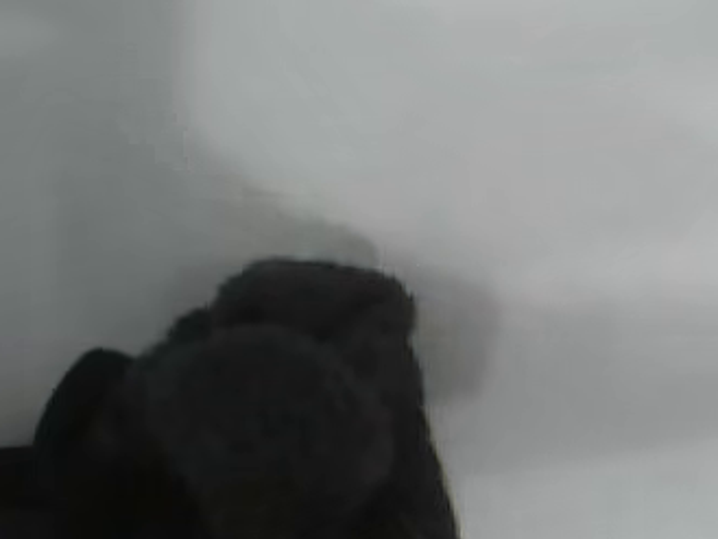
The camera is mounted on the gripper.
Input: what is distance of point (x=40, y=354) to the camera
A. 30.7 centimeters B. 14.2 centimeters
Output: B.
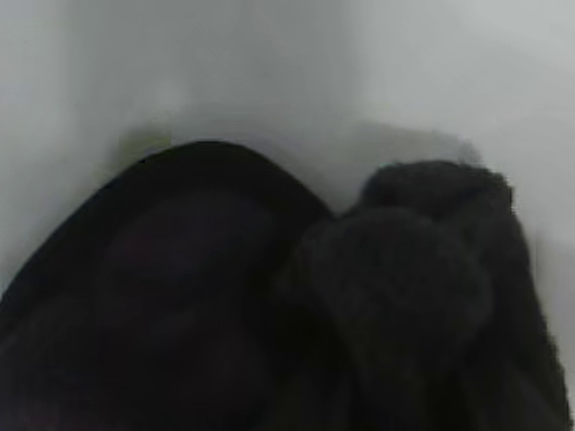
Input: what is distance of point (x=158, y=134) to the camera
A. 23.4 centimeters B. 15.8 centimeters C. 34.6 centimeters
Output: B.
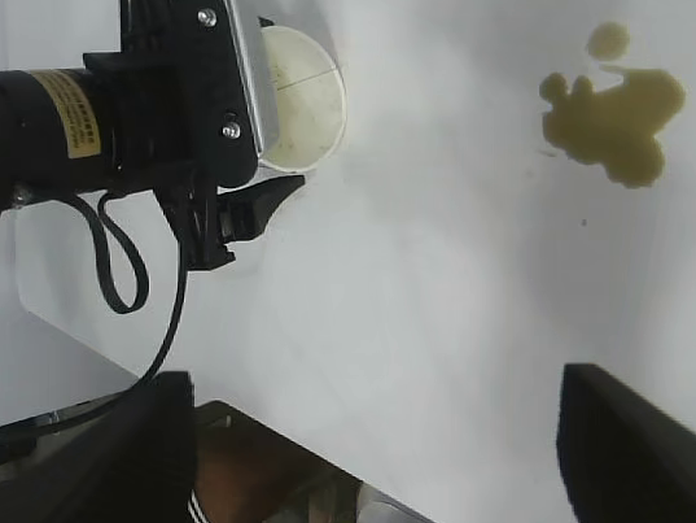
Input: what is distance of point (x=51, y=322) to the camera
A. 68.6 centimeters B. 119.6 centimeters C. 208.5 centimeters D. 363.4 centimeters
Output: A.
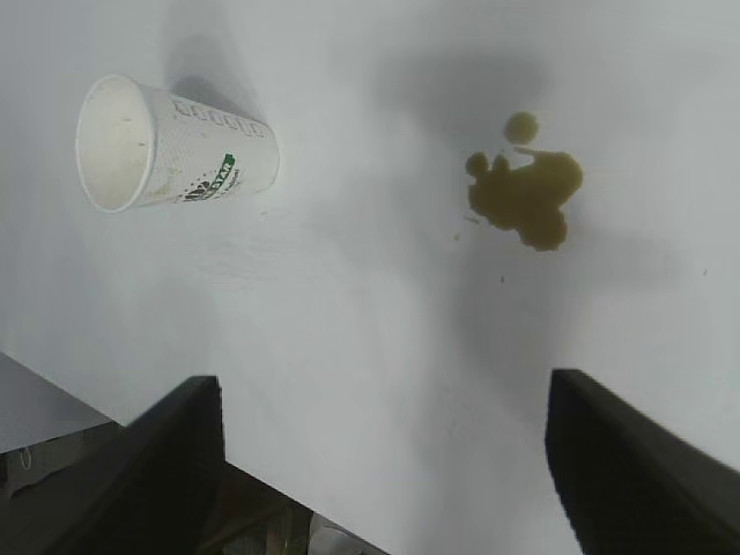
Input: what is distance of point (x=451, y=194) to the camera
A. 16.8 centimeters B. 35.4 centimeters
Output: B.
